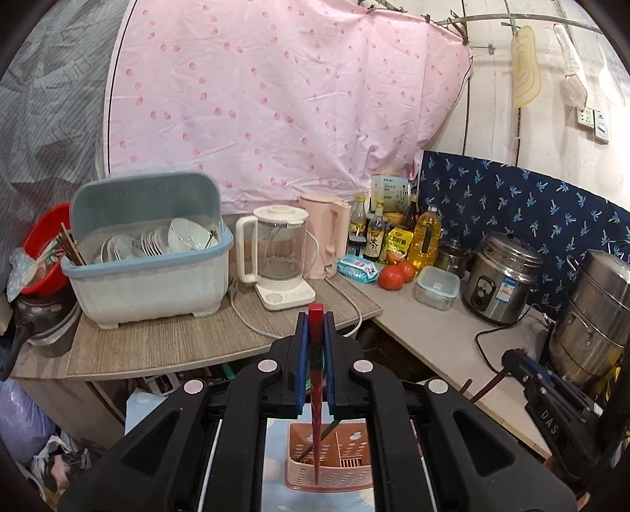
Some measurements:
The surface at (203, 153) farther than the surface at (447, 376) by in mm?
143mm more distance.

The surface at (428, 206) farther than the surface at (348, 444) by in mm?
841mm more distance.

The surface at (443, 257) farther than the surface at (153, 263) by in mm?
509mm more distance.

